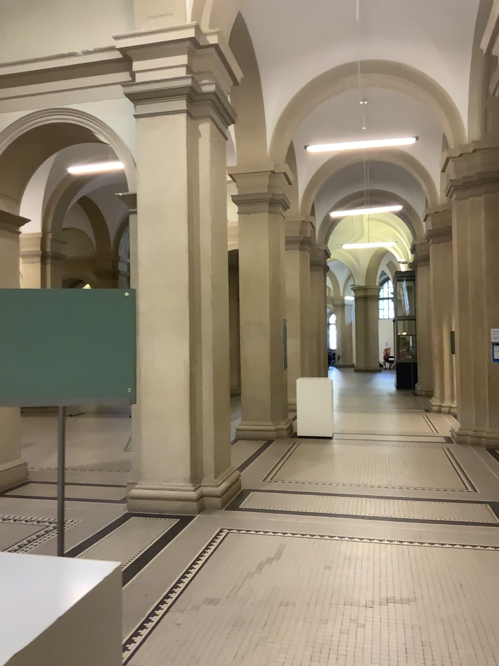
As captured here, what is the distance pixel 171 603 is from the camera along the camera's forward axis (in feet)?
11.3

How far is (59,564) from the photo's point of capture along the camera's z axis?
152 centimetres

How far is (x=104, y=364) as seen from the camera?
1933 millimetres

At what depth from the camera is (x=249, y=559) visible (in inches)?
162

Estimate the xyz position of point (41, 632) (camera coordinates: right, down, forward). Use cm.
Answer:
(-46, 68, 123)

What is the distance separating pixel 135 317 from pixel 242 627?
2.11 m

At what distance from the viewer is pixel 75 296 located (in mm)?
1929

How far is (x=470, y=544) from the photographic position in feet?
14.3

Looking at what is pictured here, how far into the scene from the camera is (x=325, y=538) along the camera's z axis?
452 centimetres

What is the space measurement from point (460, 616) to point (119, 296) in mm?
2802

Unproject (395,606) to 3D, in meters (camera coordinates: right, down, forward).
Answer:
(0.89, 1.70, 3.38)

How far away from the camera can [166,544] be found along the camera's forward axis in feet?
14.4

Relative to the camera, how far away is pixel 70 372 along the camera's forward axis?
192 centimetres

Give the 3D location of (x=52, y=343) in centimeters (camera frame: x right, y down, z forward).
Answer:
(-68, 6, 192)
